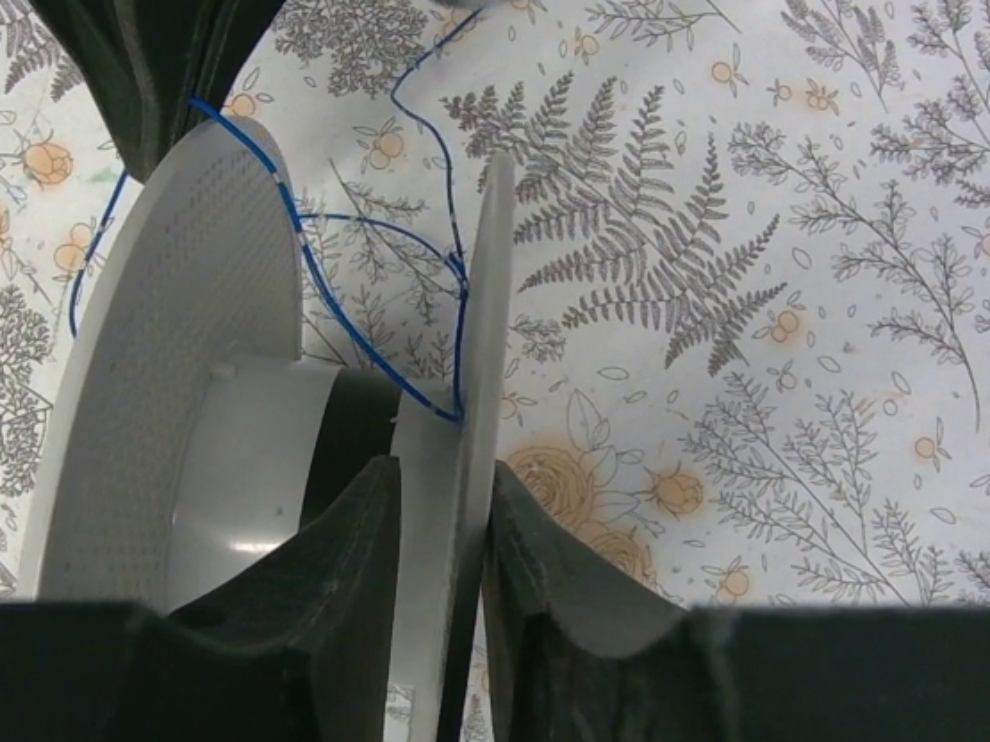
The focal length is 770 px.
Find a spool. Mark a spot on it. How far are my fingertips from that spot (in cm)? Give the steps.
Where the fingertips would meet: pixel (438, 476), depth ~ 14.9 cm
Spool: pixel (216, 434), depth ~ 18.0 cm
Forward = object depth - fingertip depth = 18.0 - 14.9 = 3.1 cm
Right of the fingertips ~ -5.2 cm
Down from the fingertips ~ -0.6 cm
Straight-line distance = sqrt(forward**2 + right**2 + down**2) = sqrt(3.1**2 + (-5.2)**2 + (-0.6)**2) = 6.1 cm
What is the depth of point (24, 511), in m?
0.30
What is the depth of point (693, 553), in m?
0.32
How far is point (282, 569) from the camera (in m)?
0.09
